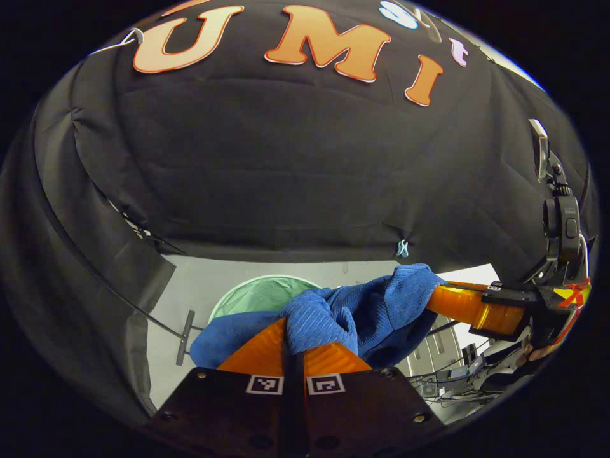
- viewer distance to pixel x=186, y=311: 759 millimeters
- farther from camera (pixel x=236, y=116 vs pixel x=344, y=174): pixel x=344, y=174
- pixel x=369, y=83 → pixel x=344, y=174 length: 393 millimeters
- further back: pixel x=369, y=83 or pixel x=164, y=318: pixel x=164, y=318
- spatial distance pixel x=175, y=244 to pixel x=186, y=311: 379 millimeters
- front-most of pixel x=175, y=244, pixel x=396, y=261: pixel x=175, y=244
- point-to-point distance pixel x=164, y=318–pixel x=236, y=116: 991 millimeters
